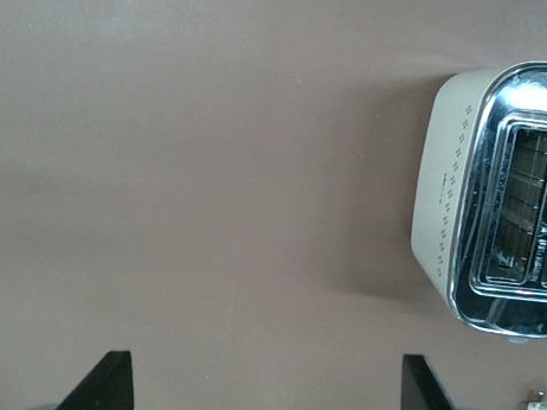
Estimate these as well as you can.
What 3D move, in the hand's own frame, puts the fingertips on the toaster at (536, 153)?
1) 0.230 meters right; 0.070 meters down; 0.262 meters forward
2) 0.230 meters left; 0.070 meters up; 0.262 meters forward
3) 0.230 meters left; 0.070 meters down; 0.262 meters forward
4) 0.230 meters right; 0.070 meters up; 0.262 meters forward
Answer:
4
